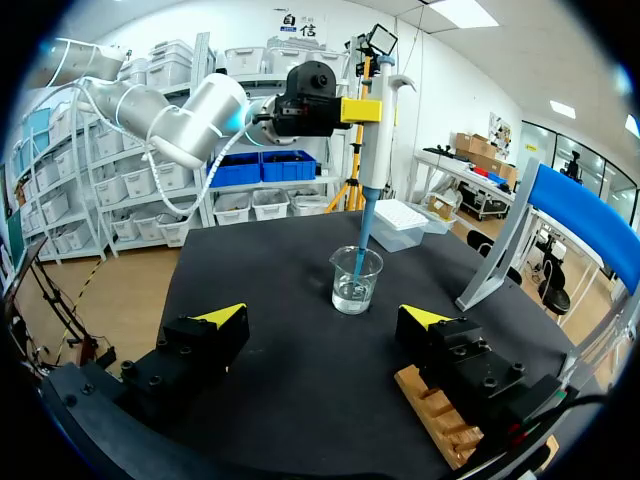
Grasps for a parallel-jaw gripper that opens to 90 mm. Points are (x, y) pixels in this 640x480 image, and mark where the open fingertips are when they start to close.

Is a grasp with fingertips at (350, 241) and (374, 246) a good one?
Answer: Yes

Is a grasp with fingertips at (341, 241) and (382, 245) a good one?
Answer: Yes

